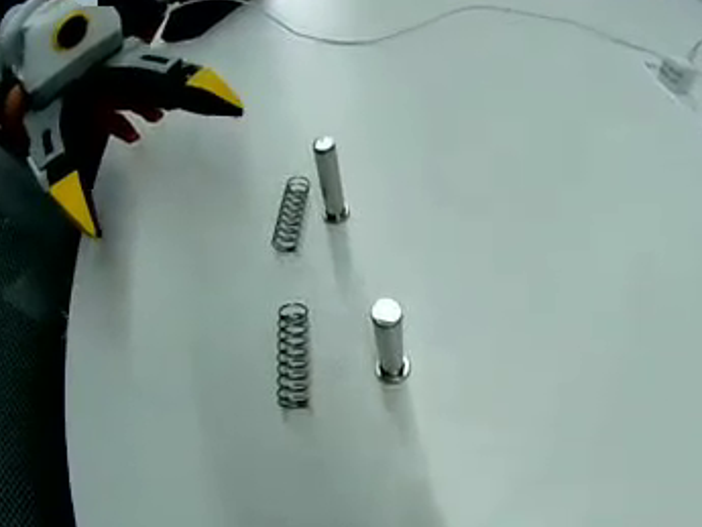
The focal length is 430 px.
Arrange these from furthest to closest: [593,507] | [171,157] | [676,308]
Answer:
[171,157], [676,308], [593,507]

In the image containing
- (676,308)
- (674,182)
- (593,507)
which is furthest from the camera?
(674,182)

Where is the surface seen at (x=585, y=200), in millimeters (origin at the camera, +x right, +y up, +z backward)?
(154, 50, -260)

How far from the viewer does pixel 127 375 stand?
0.746 ft

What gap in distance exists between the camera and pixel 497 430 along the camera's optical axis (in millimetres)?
181

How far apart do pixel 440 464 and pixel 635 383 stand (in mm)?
115

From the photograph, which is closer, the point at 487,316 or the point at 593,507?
the point at 593,507

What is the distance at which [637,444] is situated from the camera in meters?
0.16

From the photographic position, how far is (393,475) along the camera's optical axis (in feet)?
0.58

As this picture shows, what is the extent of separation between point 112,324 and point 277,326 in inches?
4.73

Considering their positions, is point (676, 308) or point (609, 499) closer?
point (609, 499)

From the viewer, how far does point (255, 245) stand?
0.27m

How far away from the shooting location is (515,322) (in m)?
0.21

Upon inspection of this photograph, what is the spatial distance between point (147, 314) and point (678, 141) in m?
0.44

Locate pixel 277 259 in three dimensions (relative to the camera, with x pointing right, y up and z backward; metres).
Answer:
(-0.044, 0.004, -0.256)

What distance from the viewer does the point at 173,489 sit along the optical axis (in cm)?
18.6

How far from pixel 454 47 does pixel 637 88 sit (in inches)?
7.60

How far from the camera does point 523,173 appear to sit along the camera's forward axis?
10.91 inches

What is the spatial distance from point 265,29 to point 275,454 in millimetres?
487

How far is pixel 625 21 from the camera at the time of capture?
47.8 centimetres

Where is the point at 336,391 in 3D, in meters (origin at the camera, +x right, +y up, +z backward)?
(-0.008, -0.062, -0.204)

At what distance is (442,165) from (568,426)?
188 mm
